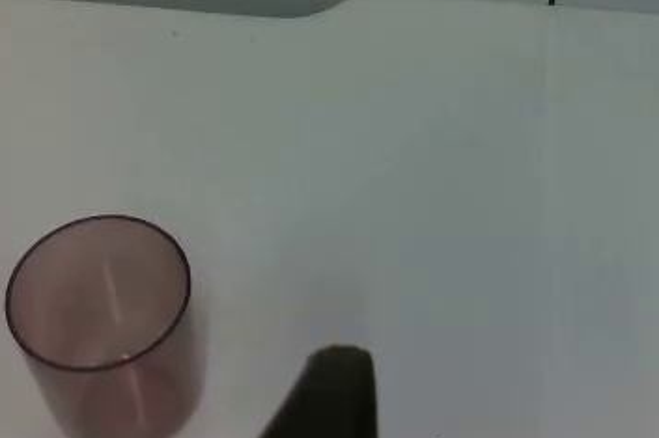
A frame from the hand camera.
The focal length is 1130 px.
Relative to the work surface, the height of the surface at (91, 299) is 0.055 m.
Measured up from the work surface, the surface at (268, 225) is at 0.000 m.
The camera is 0.487 m above the work surface.
